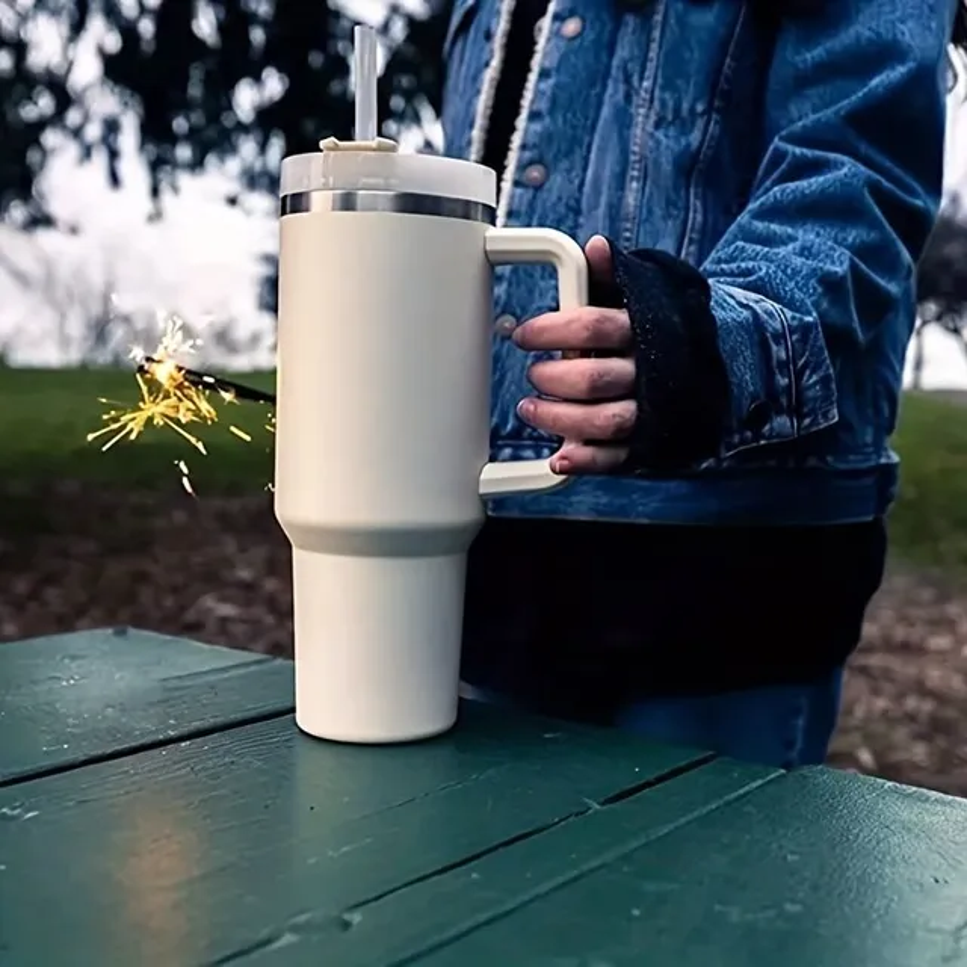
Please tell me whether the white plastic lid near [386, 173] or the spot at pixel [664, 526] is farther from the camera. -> The spot at pixel [664, 526]
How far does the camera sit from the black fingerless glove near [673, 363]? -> 38.7 inches
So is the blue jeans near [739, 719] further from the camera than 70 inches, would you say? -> No
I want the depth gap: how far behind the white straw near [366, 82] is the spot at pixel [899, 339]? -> 6.9 inches
